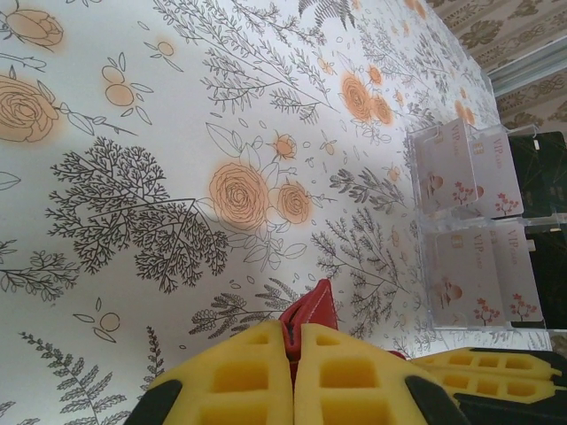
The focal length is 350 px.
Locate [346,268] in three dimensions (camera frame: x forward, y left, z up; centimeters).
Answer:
(24.5, -4.3, -3.9)

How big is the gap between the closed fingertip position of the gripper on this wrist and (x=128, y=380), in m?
0.084

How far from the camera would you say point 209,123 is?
19.3 cm

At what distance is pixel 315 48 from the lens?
28.4cm

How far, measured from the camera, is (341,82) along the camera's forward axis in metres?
0.299

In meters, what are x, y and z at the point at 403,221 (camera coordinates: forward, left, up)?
(0.316, -0.107, -0.008)

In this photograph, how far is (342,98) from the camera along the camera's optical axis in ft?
0.965

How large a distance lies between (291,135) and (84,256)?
149mm

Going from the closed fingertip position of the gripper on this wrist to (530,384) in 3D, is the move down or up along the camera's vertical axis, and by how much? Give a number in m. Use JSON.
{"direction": "down", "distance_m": 0.034}

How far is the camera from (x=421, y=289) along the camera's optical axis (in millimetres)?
309

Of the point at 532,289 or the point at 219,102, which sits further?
the point at 532,289

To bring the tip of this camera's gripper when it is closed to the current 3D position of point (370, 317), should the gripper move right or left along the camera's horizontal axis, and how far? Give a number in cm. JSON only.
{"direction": "right", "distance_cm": 5.9}

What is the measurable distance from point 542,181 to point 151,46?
0.359 meters

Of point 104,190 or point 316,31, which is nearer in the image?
point 104,190

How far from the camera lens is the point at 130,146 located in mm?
159

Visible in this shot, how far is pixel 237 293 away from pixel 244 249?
24 millimetres

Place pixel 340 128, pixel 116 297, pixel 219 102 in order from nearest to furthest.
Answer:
pixel 116 297
pixel 219 102
pixel 340 128

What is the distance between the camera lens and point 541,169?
337 mm

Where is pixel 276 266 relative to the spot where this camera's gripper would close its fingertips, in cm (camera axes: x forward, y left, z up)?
(10.8, 0.7, 0.3)

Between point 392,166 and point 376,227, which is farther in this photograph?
point 392,166

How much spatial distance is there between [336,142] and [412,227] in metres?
0.118

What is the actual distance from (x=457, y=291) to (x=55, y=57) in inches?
12.90

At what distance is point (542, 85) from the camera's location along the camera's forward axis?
675 millimetres

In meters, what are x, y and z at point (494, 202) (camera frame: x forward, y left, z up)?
(0.329, -0.200, 0.010)

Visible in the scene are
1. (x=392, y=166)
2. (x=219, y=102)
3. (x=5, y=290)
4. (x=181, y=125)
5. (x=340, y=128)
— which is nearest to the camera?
(x=5, y=290)

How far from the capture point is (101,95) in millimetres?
155

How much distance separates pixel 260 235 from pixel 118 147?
86 mm
